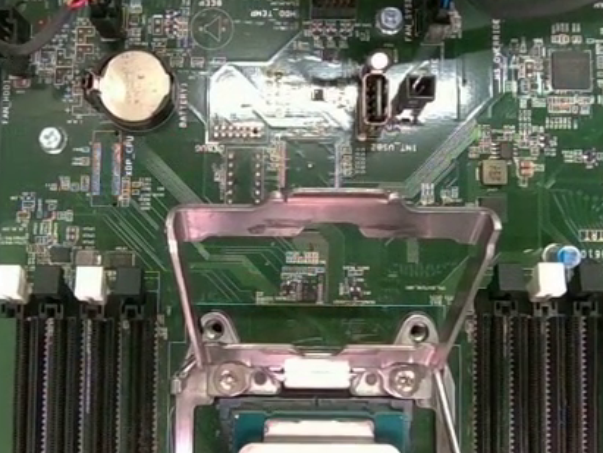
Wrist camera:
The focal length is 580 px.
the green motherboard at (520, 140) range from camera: 169 mm.
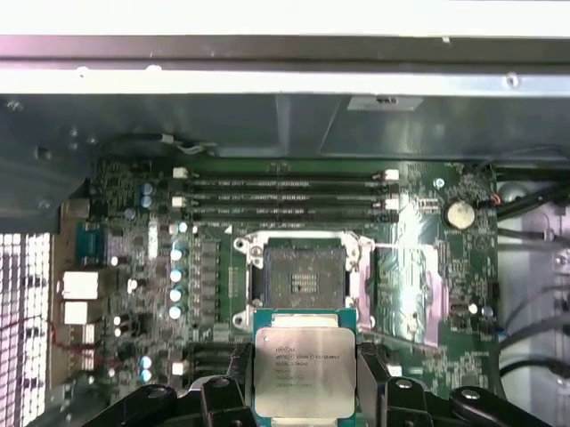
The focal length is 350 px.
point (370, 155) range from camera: 253 mm.
